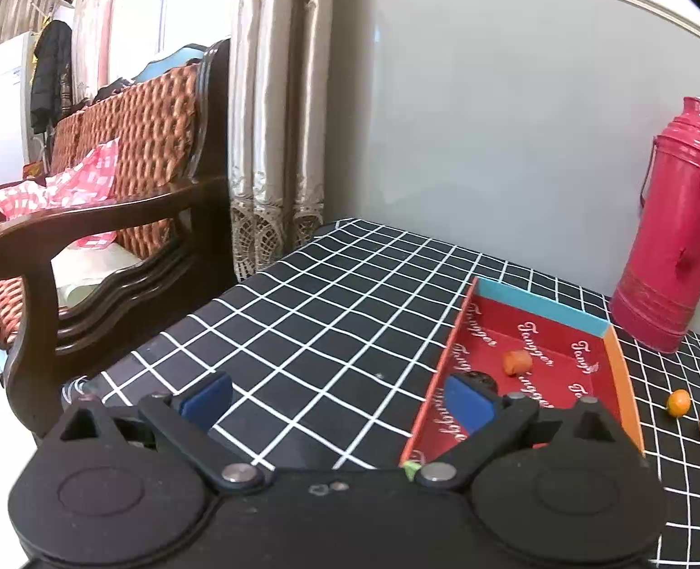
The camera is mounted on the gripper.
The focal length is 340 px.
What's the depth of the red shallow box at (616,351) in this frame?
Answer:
9.7 in.
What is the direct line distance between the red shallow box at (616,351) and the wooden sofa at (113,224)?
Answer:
27.9 in.
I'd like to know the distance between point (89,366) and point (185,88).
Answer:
24.4 in.
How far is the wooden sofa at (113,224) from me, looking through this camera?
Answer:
18.1 in.
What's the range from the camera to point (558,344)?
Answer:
12.5 in.
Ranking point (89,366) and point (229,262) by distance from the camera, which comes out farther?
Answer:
Point (229,262).
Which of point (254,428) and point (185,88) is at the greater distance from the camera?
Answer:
Point (185,88).
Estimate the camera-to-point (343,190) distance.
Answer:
26.7 in.
